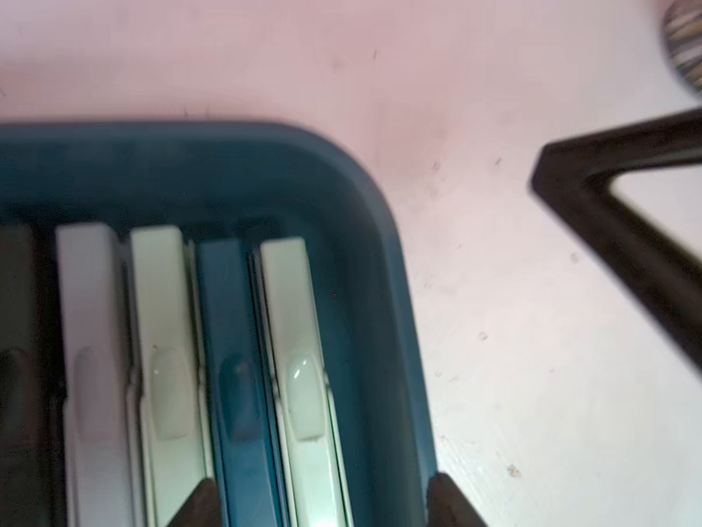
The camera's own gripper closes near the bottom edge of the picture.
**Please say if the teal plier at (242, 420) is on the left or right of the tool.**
Left, I think.

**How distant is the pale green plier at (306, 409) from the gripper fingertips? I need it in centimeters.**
About 7.7 centimeters.

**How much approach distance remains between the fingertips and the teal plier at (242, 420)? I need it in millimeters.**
Roughly 62 millimeters.

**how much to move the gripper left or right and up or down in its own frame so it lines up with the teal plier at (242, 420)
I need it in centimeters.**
Move the gripper 3.2 centimeters left and 3.8 centimeters down.

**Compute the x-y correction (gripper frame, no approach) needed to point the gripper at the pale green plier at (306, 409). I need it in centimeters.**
It's 0.5 centimeters left and 3.7 centimeters down.

